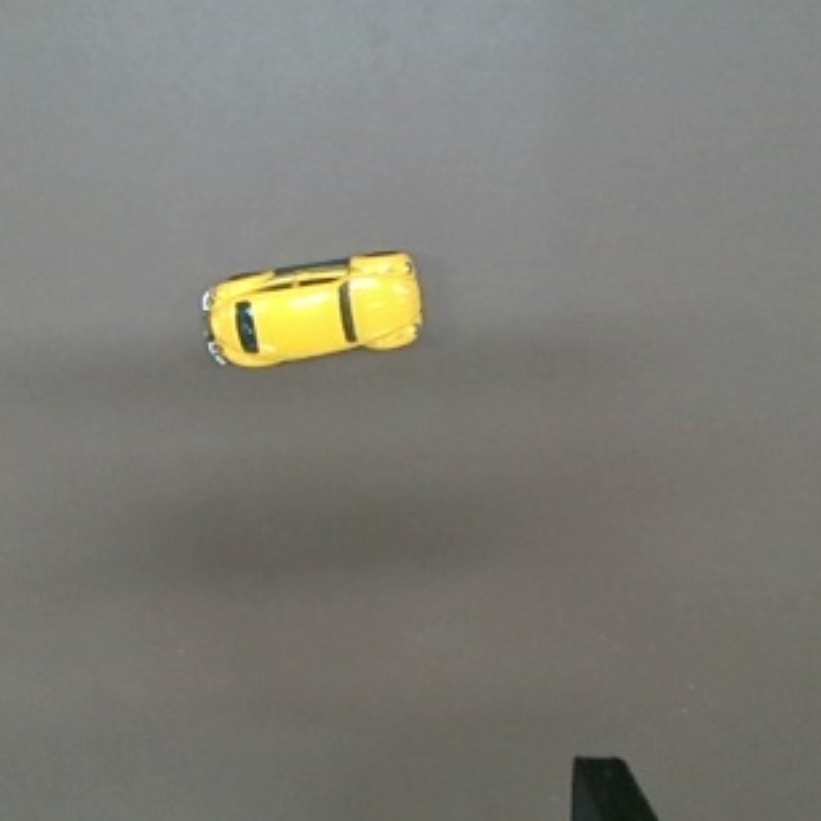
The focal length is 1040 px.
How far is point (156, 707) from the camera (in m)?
0.587
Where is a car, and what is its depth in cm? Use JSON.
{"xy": [311, 311], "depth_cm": 50.3}
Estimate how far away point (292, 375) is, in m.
0.543
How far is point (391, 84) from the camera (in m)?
0.508
